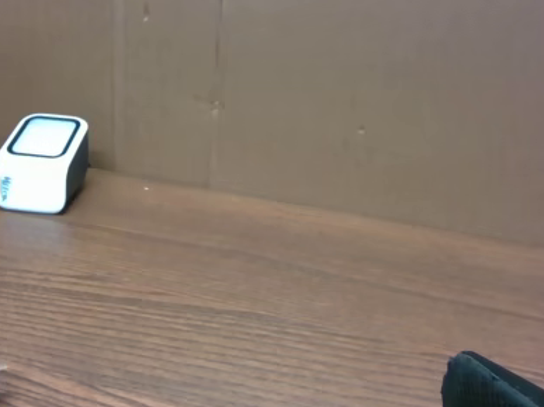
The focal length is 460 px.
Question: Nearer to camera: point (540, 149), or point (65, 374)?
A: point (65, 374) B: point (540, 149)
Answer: A

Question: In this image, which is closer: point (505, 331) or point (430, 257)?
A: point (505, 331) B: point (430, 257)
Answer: A

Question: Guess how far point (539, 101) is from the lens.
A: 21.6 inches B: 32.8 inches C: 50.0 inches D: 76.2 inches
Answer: A

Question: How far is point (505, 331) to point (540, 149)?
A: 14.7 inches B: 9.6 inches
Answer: B

